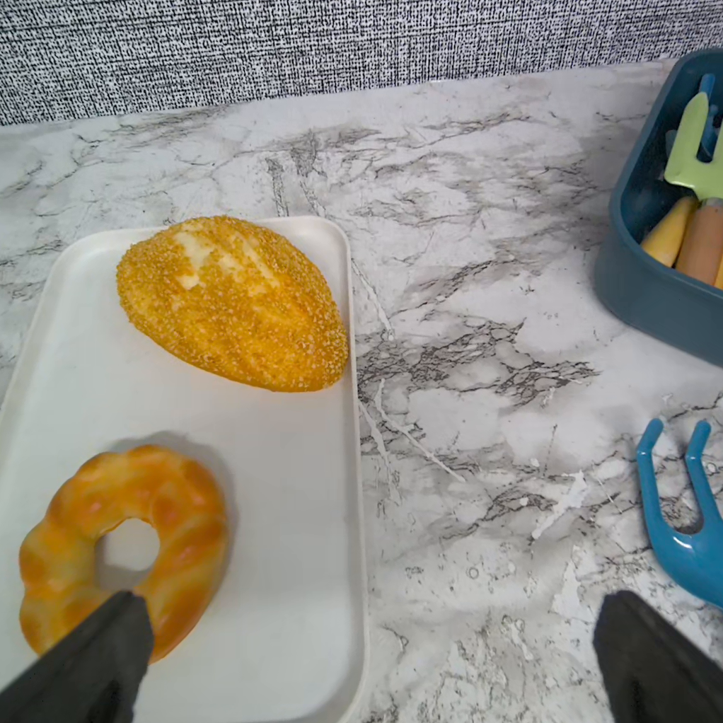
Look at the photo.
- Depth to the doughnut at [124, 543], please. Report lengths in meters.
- Approx. 0.255 meters.
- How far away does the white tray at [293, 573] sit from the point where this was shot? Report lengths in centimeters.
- Approx. 24.8 centimeters.
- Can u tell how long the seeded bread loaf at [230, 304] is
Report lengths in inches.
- Approx. 6.2 inches.
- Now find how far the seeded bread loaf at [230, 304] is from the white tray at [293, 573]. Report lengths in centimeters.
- Approx. 14.1 centimeters.
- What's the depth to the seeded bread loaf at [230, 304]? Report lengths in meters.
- Approx. 0.271 meters.
